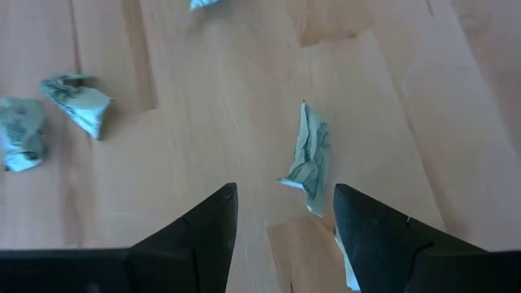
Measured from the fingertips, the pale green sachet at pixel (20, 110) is 16 cm away.
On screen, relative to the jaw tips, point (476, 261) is lower.
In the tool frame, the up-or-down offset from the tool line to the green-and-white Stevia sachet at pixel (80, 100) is 3 cm up.
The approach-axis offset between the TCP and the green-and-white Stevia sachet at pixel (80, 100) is 4 cm.
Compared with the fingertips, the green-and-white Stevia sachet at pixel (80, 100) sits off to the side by 11 cm left.
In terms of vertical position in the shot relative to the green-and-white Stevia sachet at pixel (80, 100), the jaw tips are further down.
